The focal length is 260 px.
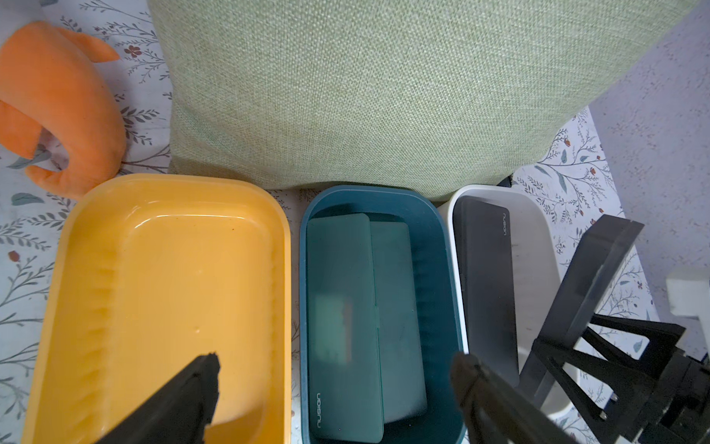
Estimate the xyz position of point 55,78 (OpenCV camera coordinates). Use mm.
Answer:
(-241, -109, 196)

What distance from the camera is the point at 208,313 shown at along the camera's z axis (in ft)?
0.804

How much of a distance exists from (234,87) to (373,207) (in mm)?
176

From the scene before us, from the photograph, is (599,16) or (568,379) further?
(568,379)

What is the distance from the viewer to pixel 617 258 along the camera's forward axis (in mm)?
223

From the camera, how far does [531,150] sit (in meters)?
0.268

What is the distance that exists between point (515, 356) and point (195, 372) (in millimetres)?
341

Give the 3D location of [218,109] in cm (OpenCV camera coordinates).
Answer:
(-10.2, -7.8, 18.9)

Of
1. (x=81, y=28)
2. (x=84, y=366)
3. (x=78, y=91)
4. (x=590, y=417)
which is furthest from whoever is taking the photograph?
(x=81, y=28)

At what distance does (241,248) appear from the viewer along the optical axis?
26.8 cm

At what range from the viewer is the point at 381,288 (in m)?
0.280

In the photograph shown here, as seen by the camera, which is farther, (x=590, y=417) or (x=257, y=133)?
(x=590, y=417)

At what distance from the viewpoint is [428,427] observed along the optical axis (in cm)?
26.7

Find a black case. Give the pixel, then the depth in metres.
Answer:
(487,290), 0.309 metres

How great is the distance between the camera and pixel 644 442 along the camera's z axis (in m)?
0.196

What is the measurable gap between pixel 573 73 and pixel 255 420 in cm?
37.0

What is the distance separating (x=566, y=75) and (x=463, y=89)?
0.255ft

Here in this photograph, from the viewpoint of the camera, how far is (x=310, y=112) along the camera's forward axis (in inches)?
7.03
